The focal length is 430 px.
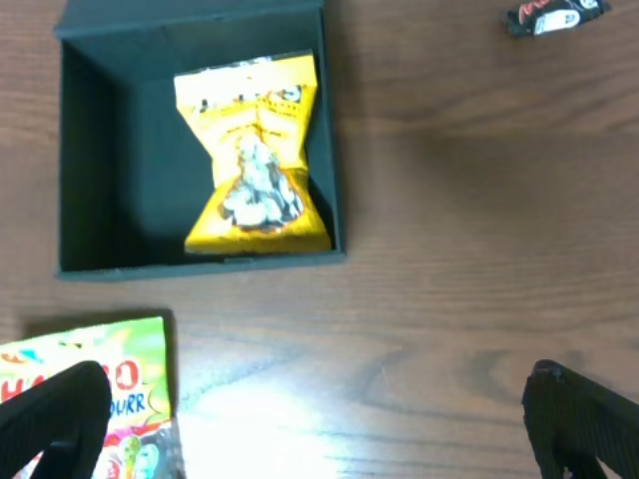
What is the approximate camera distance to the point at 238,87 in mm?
340

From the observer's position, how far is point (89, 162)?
0.335 m

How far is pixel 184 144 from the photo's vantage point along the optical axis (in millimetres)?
378

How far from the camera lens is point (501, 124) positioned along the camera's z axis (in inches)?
14.45

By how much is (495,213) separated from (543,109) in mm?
100

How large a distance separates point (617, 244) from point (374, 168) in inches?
8.06

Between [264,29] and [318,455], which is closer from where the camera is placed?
[264,29]

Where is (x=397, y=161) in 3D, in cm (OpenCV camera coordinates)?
(6.6, -6.6, 36.8)

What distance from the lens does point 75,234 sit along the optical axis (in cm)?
30.9

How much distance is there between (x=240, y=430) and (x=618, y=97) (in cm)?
41.9

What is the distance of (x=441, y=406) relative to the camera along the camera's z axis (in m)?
0.341

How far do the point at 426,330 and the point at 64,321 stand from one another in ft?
1.001

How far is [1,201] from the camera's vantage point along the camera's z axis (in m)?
0.382

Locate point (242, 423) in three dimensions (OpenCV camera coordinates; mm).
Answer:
(-62, 149, 347)

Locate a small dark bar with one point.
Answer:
(555, 16)

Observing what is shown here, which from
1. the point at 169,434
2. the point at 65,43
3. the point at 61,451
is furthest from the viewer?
the point at 169,434

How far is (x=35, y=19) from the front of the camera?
15.90 inches

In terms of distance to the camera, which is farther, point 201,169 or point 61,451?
point 201,169
